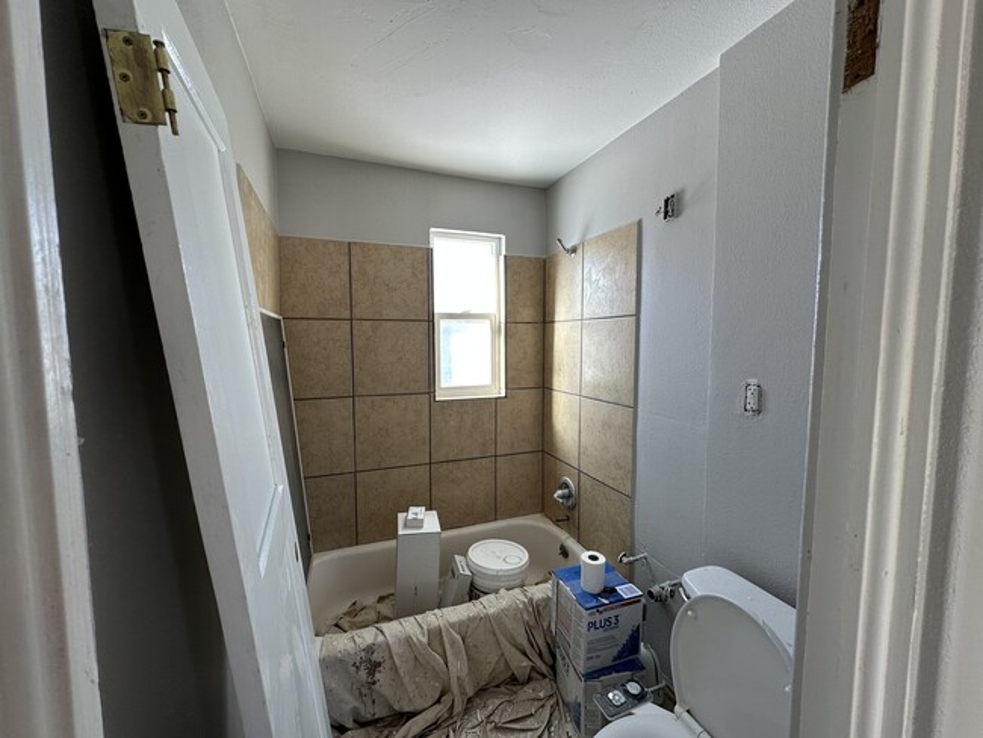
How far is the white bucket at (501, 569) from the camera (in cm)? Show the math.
Edges: (466, 562), (530, 562)
Physical span ≈ 29.6 cm
Span in the image = 530 - 466 = 64 px
Focal length ≈ 420 px
Distance = focal length · physical span / span in the image = 420 · 29.6 / 64 = 194.2 cm
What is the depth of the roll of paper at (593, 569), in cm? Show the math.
Edges: (593, 550), (593, 594)
Physical span ≈ 15.5 cm
Span in the image = 594 - 550 = 44 px
Distance = focal length · physical span / span in the image = 420 · 15.5 / 44 = 148.0 cm
